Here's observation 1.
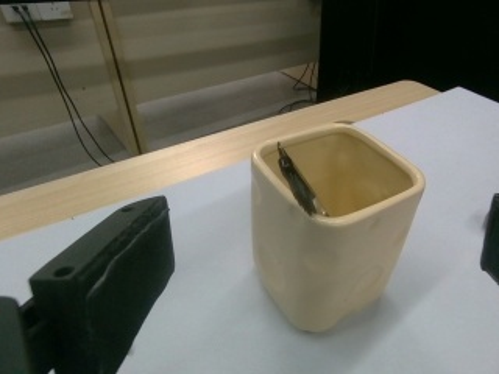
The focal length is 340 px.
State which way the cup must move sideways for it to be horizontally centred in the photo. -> left
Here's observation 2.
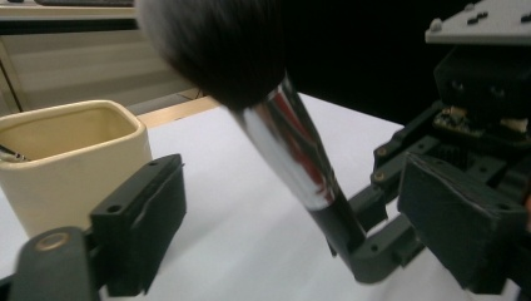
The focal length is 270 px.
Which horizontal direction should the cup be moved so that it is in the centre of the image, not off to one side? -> right
